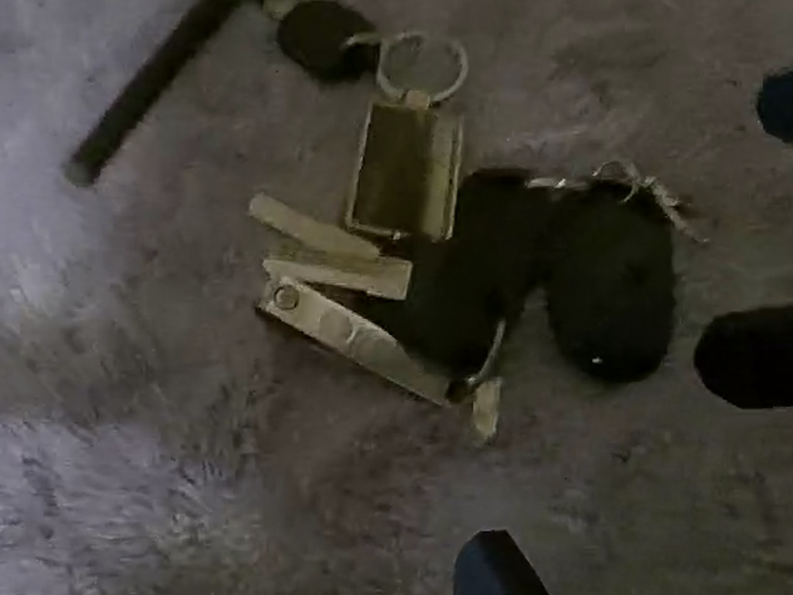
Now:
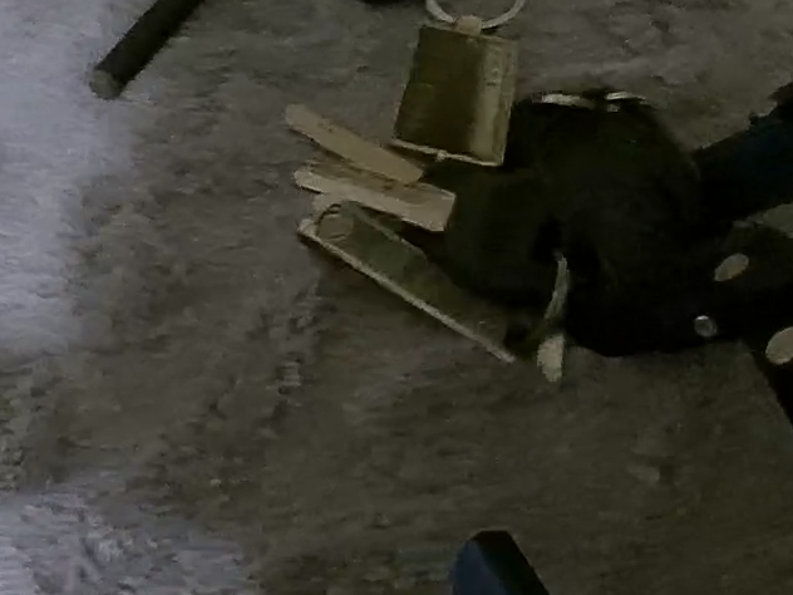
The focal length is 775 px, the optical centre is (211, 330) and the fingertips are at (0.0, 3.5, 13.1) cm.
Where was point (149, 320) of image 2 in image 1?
[122, 395]
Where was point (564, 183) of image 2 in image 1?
[506, 250]
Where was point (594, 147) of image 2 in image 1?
[534, 213]
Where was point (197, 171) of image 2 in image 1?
[164, 255]
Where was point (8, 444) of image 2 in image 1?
[4, 506]
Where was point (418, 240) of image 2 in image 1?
[368, 310]
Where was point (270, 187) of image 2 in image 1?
[230, 268]
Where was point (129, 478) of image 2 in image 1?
[110, 535]
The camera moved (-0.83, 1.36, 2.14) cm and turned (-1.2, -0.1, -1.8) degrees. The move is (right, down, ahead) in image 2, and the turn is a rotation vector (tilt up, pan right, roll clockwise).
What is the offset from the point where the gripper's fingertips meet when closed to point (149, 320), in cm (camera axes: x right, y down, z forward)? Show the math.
Match in image 1: (122, 395)
Lens distortion: small
With the camera's turn undone = (122, 395) rotated by (1.2, 0.1, 1.8) degrees = (122, 376)
Shift in y = 376 - 320 = 56 px
Pixels from centre = 376 - 330 = 46 px
Depth = (focal length · move down - pixels from centre · move ahead) / shift = (775 · 1.36 - 46 · 2.14) / 56 = (1054 - 98.44) / 56 = 955.56 / 56 = 17.1 cm
Right of the camera = (x - centre x) · depth / focal length = (149 - 211) · 17.1 / 775 = -1.4 cm
Down from the camera = (y - centre y) · depth / focal length = (320 - 330) · 17.1 / 775 = -0.2 cm
Offset = (right, down, depth) - fingertips = (-1.4, -0.2, 17.1) - (0.0, 3.5, 13.1) = (-1.4, -3.7, 4.0) cm
Between the fingers? no
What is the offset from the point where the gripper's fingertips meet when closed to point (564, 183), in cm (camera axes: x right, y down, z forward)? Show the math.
Match in image 1: (506, 250)
Lens distortion: too large to triangulate
Depth ≈ 16.0 cm
Right of the camera ≈ 8.0 cm
Down from the camera ≈ -3.3 cm
Offset = (right, down, depth) - fingertips = (8.0, -3.3, 16.0) - (0.0, 3.5, 13.1) = (8.0, -6.8, 2.9) cm
Between the fingers? no
